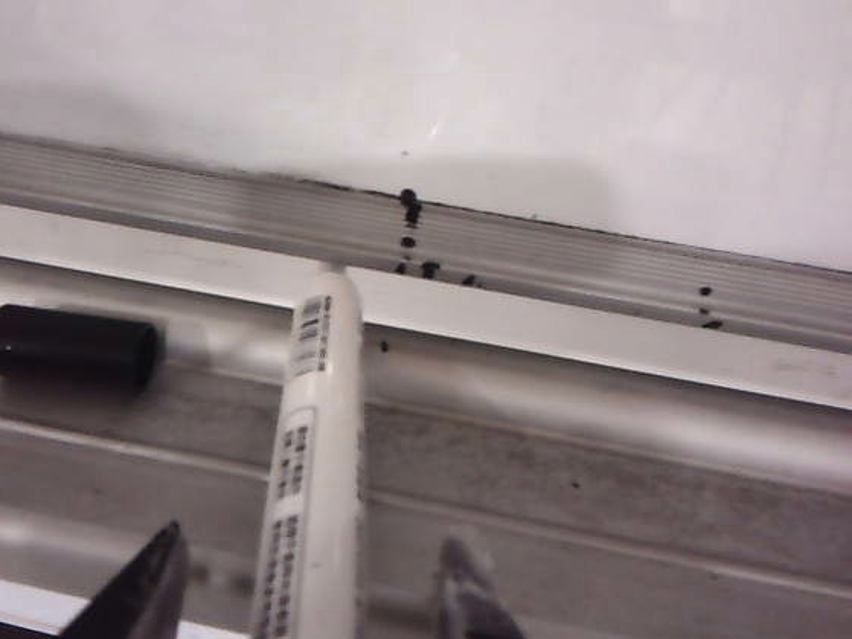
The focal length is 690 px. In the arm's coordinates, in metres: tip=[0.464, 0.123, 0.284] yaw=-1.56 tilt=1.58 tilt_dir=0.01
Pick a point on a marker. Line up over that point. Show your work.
Marker: at (310, 479)
Going straight down, the gripper lands at: (308, 548)
Error right in the image ≈ -0.001 m
Error up in the image ≈ 0.011 m
Image right, in the arm's axes = (cos(yaw), sin(yaw)) = (cos(-1.56), sin(-1.56)) = (0.011, -1.000)
Image up, in the arm's axes = (-sin(yaw), cos(yaw)) = (1.000, 0.011)
Move = error right * image right + error up * image up = -0.001 * (0.011, -1.000) + 0.011 * (1.000, 0.011) = (0.011, 0.001) m
Target = tip + move = (0.464, 0.123) + (0.011, 0.001) = (0.475, 0.124) m
Distance to move = sqrt(0.011^2 + 0.001^2) = 0.011 m
Lined up before moving (within 0.02 m)? 0.011 < 0.02, so yes
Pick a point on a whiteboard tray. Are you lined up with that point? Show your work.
Whiteboard tray: at (608, 432)
Going straight down, the gripper lands at: (308, 548)
Error right in the image ≈ 0.059 m
Error up in the image ≈ 0.049 m
Image right, in the arm's axes = (cos(yaw), sin(yaw)) = (cos(-1.56), sin(-1.56)) = (0.011, -1.000)
Image up, in the arm's axes = (-sin(yaw), cos(yaw)) = (1.000, 0.011)
Move = error right * image right + error up * image up = 0.059 * (0.011, -1.000) + 0.049 * (1.000, 0.011) = (0.050, -0.058) m
Target = tip + move = (0.464, 0.123) + (0.050, -0.058) = (0.514, 0.065) m
Distance to move = sqrt(0.050^2 + (-0.058)^2) = 0.077 m
Lined up (within 0.02 m)? 0.077 >= 0.02, so no
